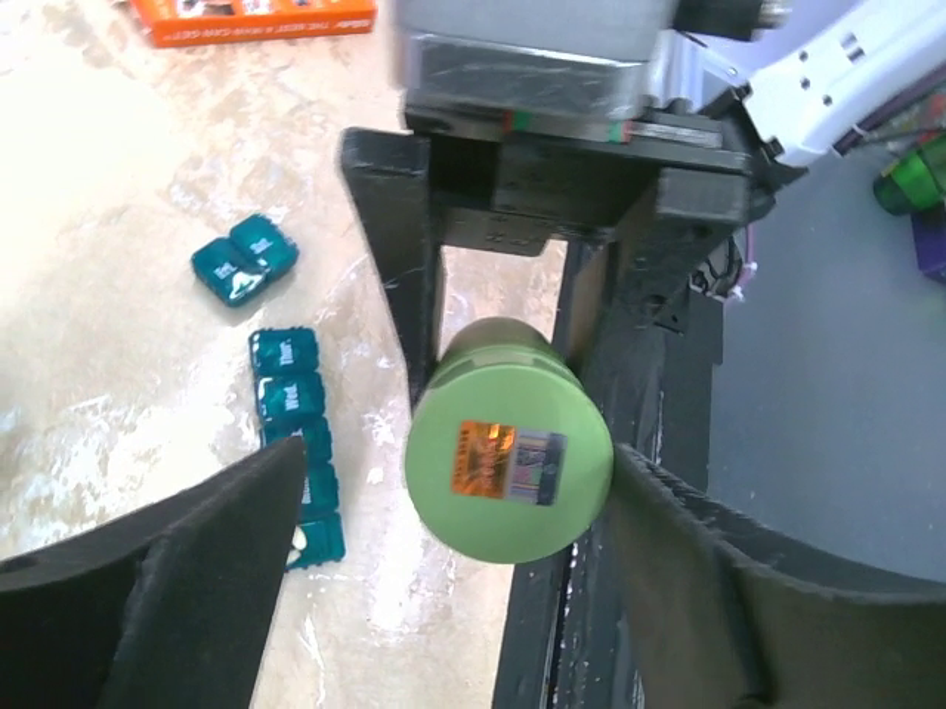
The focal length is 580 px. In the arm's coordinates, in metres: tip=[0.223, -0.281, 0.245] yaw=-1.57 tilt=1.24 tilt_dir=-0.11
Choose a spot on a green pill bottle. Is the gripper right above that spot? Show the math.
Green pill bottle: at (510, 451)
Where the gripper would land: (450, 454)
Gap right in the image ≈ 0.010 m
Gap up in the image ≈ -0.002 m
Image right, in the arm's axes = (cos(yaw), sin(yaw)) = (cos(-1.57), sin(-1.57)) = (0.001, -1.000)
Image up, in the arm's axes = (-sin(yaw), cos(yaw)) = (1.000, 0.001)
Move = gap right × image right + gap up × image up = 0.010 × (0.001, -1.000) + (-0.002) × (1.000, 0.001) = (-0.002, -0.010) m
New position = tip + move = (0.223, -0.281) + (-0.002, -0.010) = (0.221, -0.291) m
Length of the move = √((-0.002)² + (-0.010)²) = 0.010 m
Lined up (within 0.02 m)? 0.010 < 0.02, so yes
